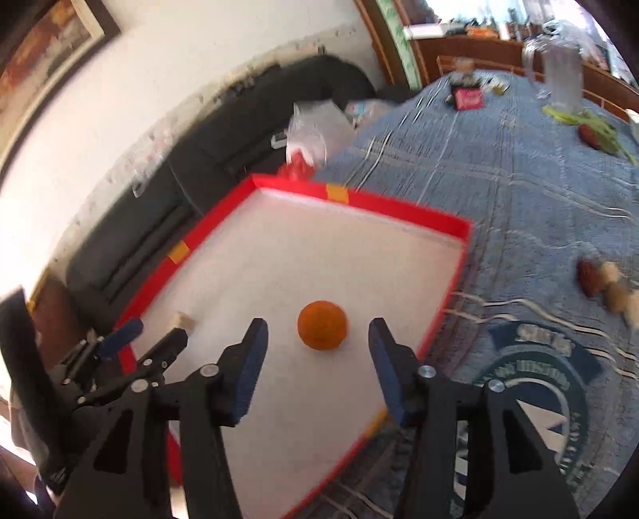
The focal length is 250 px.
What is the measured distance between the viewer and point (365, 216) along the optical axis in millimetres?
215

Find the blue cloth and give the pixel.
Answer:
[499, 160]

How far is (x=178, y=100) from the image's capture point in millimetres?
828

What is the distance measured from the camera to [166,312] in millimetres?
230

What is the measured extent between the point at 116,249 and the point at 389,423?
112.1cm

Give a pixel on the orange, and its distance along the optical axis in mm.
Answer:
[322,325], 141 mm

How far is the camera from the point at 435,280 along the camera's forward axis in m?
0.156

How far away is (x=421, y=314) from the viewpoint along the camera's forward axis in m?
0.146

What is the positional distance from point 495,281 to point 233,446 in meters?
0.214

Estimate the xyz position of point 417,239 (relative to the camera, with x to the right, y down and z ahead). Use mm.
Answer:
(79, -19, 181)

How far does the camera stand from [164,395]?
61 millimetres

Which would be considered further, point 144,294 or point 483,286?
point 144,294

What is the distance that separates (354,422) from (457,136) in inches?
12.79

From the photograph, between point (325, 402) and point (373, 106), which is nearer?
point (325, 402)

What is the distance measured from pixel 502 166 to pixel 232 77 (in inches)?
48.20

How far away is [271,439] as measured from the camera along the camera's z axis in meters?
0.126

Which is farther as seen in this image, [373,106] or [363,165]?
[373,106]

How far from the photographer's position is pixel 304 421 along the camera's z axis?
129 mm

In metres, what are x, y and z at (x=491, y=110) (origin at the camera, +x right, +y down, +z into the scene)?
(0.274, -0.241, 0.255)
